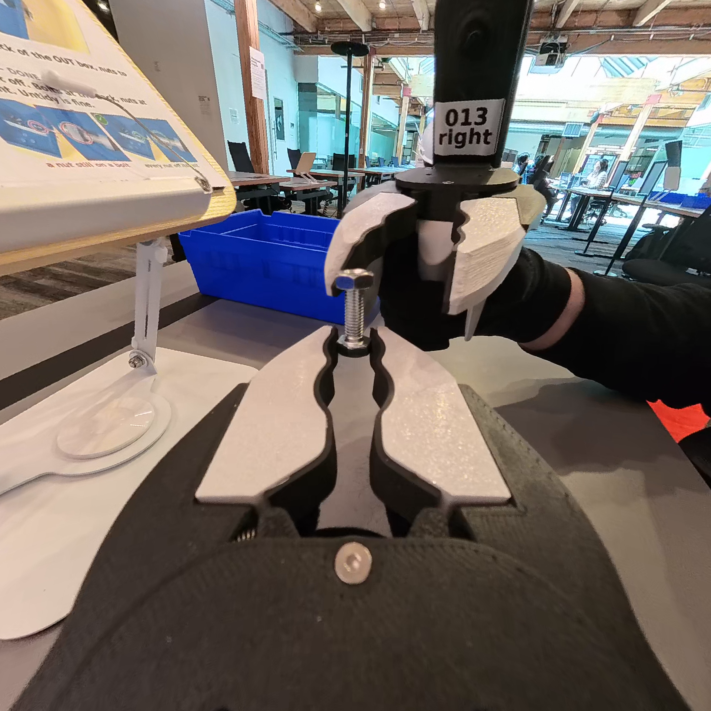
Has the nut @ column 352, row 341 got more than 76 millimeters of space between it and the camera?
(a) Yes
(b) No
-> (a)
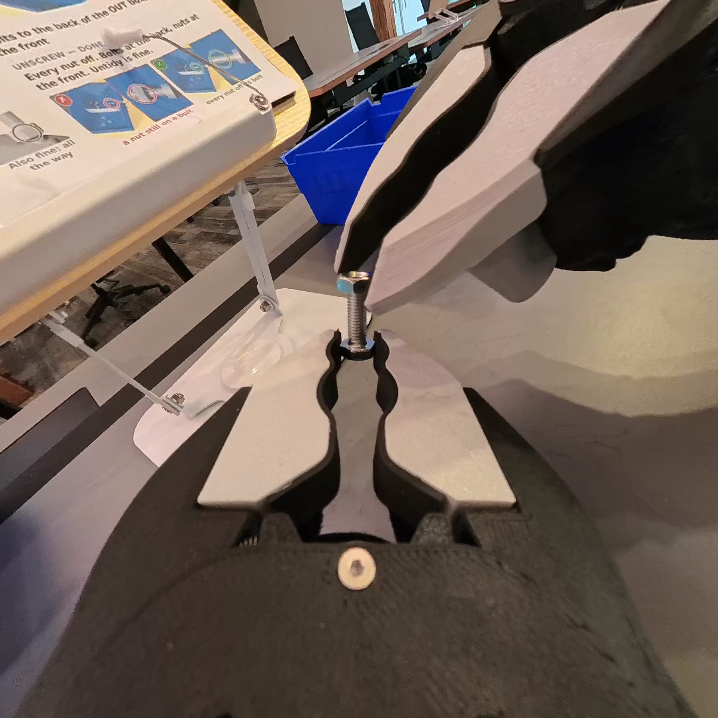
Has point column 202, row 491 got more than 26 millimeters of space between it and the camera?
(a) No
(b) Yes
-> (b)
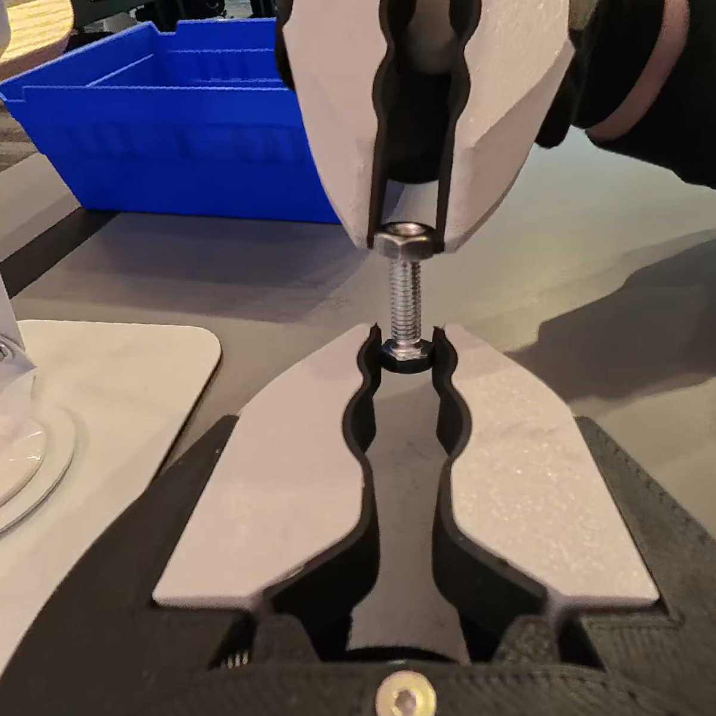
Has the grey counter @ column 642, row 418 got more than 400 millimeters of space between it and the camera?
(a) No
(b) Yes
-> (a)
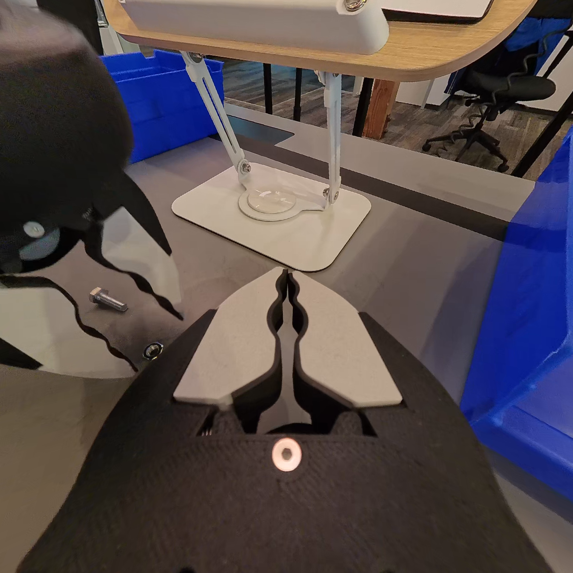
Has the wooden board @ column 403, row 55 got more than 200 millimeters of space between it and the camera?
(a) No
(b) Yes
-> (a)
